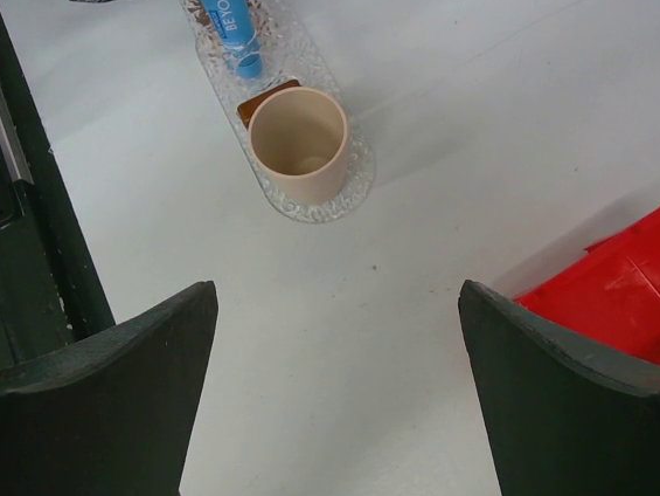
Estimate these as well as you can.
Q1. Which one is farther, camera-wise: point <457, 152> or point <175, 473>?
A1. Point <457, 152>.

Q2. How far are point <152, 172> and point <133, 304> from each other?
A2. About 0.138 m.

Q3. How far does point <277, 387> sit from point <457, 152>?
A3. About 0.285 m.

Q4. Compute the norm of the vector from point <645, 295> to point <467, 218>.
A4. About 0.170 m.

